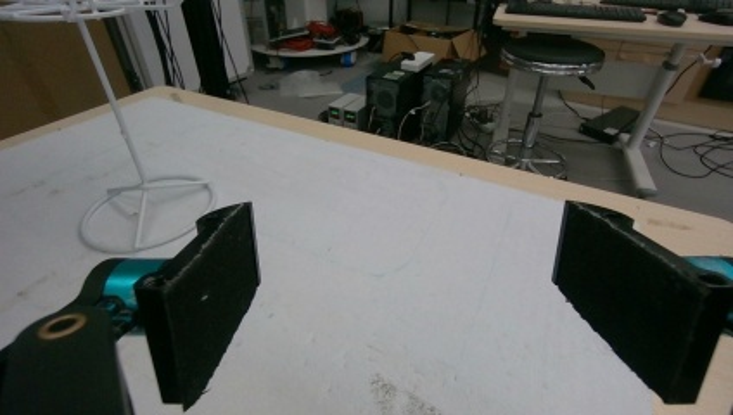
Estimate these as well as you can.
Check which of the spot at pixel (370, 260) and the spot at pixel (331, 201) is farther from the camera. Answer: The spot at pixel (331, 201)
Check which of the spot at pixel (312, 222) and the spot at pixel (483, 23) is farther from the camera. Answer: The spot at pixel (483, 23)
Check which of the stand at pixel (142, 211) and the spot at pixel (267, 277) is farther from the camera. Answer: The stand at pixel (142, 211)
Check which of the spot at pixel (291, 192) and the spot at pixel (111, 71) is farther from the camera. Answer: The spot at pixel (111, 71)
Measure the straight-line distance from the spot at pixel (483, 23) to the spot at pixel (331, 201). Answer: 264.4cm
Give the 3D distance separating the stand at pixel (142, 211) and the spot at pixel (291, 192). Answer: 15.6cm
